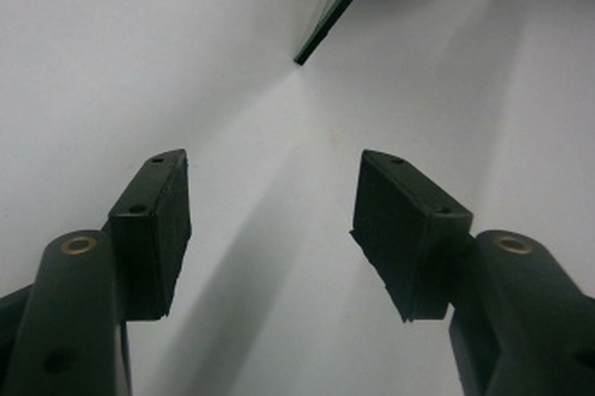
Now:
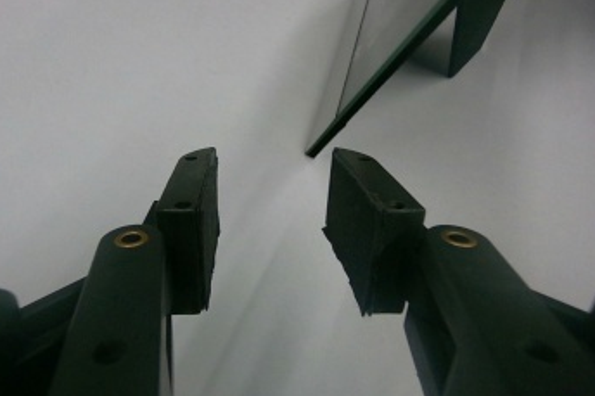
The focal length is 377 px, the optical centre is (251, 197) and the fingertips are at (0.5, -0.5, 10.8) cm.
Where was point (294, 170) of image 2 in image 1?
[281, 72]
